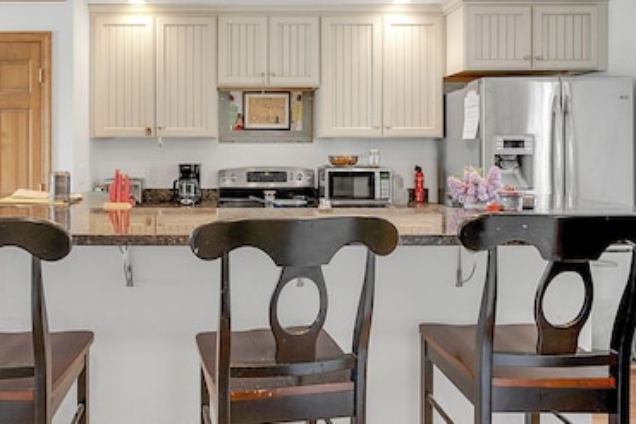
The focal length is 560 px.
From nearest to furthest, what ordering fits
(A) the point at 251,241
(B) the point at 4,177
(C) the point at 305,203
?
(A) the point at 251,241 < (B) the point at 4,177 < (C) the point at 305,203

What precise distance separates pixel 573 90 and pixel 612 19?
30.0 inches

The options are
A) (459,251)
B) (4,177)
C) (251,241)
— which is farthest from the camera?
(4,177)

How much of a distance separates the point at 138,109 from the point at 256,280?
2.37m

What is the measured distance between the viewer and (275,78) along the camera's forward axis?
3944mm

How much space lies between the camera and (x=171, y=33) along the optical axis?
3799mm

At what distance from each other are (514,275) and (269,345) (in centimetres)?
94

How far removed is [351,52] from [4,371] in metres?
3.30

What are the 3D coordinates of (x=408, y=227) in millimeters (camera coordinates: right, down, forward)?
(253, 39, 1693)

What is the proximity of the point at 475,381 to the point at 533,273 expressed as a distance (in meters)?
0.69

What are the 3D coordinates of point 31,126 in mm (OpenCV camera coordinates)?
(-1821, -541, 3359)

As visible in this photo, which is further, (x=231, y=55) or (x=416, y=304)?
(x=231, y=55)

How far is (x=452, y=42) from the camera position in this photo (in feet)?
13.0

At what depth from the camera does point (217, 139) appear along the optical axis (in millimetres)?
4228

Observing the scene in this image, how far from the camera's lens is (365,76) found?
405 centimetres

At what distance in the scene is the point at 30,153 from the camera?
338cm

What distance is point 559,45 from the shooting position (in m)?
3.92

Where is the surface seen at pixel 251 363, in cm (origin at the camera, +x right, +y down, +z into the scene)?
(-16, 35, 137)

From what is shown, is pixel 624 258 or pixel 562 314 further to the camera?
pixel 624 258

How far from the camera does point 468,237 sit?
4.37ft

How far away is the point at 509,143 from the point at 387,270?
1.97 m

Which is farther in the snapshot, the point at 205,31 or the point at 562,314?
the point at 205,31

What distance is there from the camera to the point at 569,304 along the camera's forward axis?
6.91ft
